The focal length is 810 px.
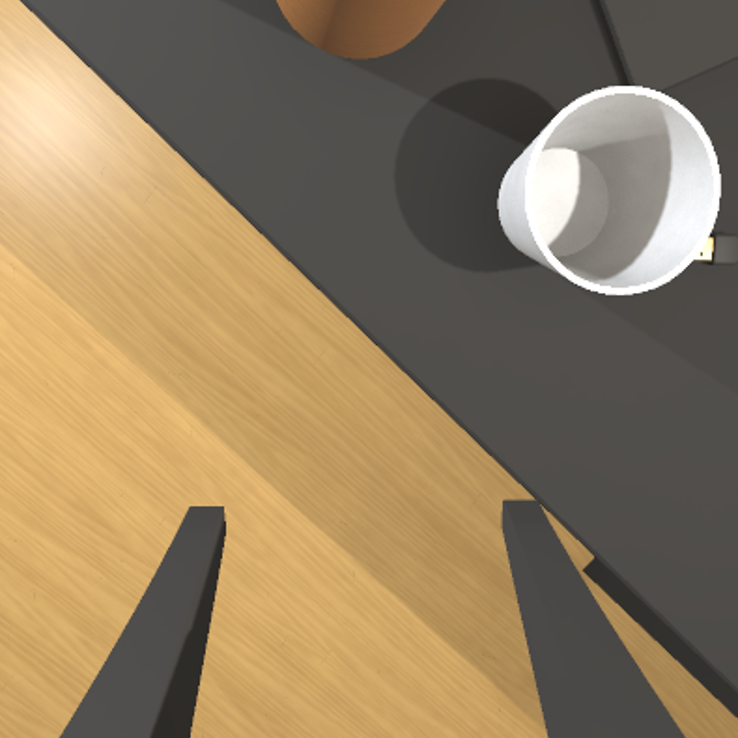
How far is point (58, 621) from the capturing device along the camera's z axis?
1067mm

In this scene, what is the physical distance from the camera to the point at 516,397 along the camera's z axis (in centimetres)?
43.2

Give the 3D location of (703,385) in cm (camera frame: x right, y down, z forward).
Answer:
(18.4, 0.9, 44.7)

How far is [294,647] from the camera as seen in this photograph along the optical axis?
1120 mm

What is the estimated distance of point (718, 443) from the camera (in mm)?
453

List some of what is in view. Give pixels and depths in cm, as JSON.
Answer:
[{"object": "USB stick", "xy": [722, 249], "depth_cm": 42.8}, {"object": "cup", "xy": [613, 191], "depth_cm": 41.5}]

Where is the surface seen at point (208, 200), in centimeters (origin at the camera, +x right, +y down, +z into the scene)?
(-20.4, -21.4, 101.9)

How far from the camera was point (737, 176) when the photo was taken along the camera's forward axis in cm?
43.3

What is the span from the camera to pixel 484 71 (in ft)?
1.330

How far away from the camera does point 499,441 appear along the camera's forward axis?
1.425ft

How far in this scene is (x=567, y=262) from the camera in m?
0.405
